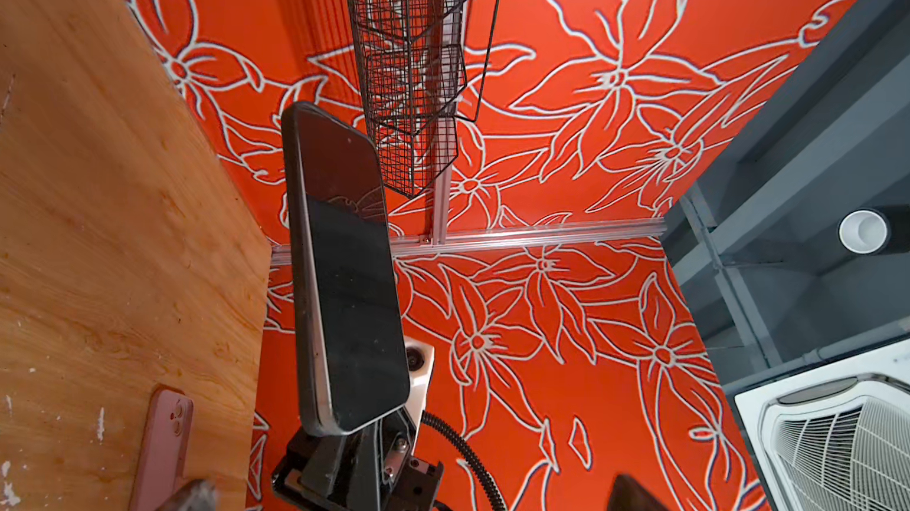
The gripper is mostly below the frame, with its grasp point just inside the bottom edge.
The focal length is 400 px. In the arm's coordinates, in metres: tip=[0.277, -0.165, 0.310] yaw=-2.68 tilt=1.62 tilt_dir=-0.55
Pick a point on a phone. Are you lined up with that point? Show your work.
Phone: at (354, 381)
Where the gripper would land if it went straight down: left of the picture
Error right in the picture ≈ -0.013 m (measured in the arm's xy plane; from this camera angle, the point appears right of the landing spot)
Error up in the picture ≈ 0.090 m
Picture right, in the arm's axes = (cos(yaw), sin(yaw)) = (cos(-2.68), sin(-2.68)) = (-0.895, -0.445)
Picture up, in the arm's axes = (-sin(yaw), cos(yaw)) = (0.445, -0.895)
Move = error right × picture right + error up × picture up = -0.013 × (-0.895, -0.445) + 0.090 × (0.445, -0.895) = (0.052, -0.075) m
Target = tip + move = (0.277, -0.165) + (0.052, -0.075) = (0.329, -0.240) m
Distance to move = √(0.052² + (-0.075)²) = 0.091 m
Lined up (within 0.02 m)? 0.091 ≥ 0.02, so no
